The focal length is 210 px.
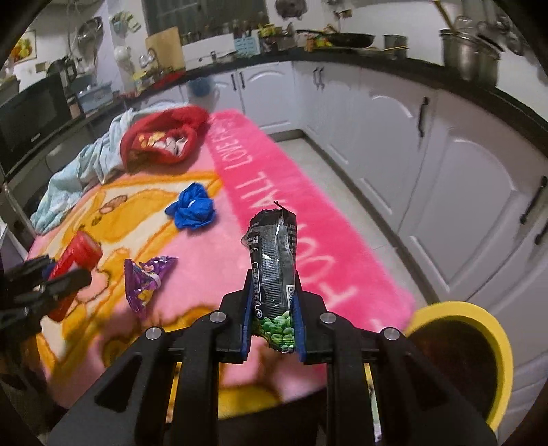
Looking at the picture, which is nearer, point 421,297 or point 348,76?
point 421,297

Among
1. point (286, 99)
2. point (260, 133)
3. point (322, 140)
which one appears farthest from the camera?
point (286, 99)

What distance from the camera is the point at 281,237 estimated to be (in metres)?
0.104

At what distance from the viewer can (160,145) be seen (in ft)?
1.133

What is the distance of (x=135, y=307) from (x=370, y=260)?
0.832ft

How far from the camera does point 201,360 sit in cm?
5.4

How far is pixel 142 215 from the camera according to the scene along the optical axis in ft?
0.996

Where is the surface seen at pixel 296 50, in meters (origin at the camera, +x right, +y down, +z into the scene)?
(0.196, -1.434, 1.287)

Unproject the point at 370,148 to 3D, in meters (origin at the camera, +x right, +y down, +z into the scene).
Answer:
(0.417, -0.326, 0.781)

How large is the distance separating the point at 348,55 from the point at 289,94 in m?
0.821

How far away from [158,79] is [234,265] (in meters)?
1.983

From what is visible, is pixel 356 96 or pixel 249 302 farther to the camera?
pixel 356 96

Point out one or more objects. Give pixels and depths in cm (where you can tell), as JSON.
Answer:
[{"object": "yellow bin", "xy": [479, 329]}, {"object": "pink blanket", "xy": [308, 212], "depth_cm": 26.2}]

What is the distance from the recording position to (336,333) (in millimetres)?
67

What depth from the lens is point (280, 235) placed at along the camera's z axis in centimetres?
10.5

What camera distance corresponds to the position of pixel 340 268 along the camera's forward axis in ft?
0.661

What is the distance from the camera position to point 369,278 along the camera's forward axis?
0.188 metres

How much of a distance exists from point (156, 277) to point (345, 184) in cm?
116.6
